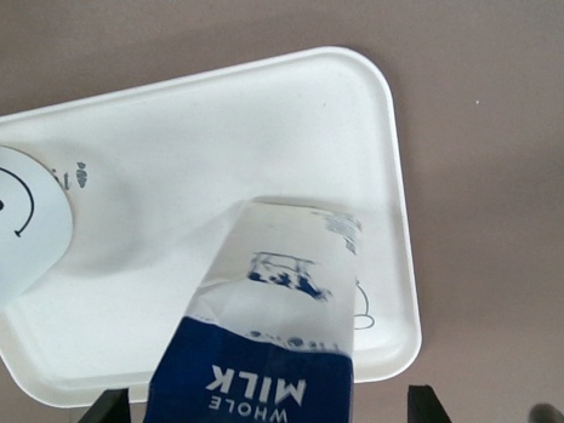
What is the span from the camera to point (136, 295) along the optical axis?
326 mm

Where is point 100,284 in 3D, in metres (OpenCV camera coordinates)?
(-0.125, 0.050, 0.327)

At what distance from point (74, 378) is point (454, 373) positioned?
0.29 m

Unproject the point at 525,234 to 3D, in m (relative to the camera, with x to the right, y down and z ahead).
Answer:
(0.149, 0.014, 0.279)

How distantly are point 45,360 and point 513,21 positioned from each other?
390 millimetres

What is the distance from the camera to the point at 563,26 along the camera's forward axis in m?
0.23

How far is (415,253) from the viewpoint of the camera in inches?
11.53

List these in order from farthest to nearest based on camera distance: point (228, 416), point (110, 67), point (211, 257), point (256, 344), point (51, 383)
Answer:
point (51, 383) > point (211, 257) > point (110, 67) > point (256, 344) > point (228, 416)

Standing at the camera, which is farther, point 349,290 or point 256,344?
point 349,290

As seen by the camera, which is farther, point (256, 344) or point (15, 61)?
point (15, 61)

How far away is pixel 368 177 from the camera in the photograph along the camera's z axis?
0.889ft

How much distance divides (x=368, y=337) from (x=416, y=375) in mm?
52

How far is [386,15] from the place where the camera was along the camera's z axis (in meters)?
0.24

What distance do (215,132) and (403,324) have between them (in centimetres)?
17.2

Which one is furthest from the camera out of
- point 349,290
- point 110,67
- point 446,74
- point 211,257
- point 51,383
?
point 51,383

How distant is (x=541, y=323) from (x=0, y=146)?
36.2 cm

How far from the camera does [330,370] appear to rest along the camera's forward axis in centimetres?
15.3

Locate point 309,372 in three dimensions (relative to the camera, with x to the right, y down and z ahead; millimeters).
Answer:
(9, 53, 152)

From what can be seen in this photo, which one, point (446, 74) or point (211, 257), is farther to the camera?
point (211, 257)

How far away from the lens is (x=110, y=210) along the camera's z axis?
0.30 meters

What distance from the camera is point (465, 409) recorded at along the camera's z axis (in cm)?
33.6

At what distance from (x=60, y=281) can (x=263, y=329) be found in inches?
8.71

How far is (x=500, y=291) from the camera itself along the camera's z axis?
0.30 meters
